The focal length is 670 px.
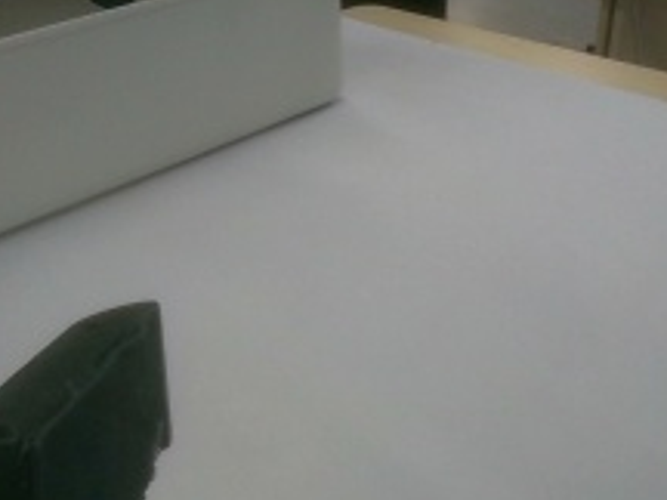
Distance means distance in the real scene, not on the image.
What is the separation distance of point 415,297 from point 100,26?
20.8cm

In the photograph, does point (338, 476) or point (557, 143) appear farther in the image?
point (557, 143)

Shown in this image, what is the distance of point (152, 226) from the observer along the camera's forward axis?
14.08 inches

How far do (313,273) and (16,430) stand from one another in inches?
9.74

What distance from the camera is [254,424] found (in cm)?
23.8

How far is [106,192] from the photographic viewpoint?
39.4 centimetres

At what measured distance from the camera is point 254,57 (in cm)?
40.2

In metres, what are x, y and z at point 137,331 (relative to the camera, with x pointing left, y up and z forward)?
(0.025, -0.011, 0.087)

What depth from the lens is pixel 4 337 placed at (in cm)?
29.5

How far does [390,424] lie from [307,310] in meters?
0.07

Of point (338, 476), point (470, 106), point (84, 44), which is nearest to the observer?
point (338, 476)

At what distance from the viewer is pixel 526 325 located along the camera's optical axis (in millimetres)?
264

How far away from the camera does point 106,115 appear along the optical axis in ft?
1.20

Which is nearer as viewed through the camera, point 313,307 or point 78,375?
point 78,375

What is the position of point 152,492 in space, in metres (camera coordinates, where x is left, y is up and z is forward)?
(0.059, -0.080, 0.218)

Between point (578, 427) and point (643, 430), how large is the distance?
0.02m

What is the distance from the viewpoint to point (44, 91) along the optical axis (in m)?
0.34
